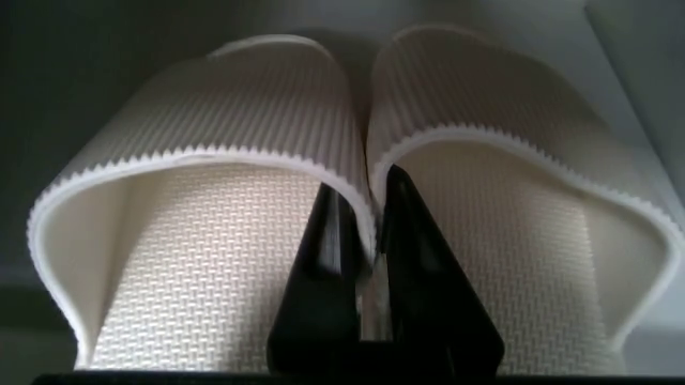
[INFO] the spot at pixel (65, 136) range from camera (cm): 22.1
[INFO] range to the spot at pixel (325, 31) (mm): 227
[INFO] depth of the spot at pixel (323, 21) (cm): 22.8
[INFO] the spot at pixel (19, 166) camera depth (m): 0.200
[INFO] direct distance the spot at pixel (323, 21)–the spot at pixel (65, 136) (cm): 18.2
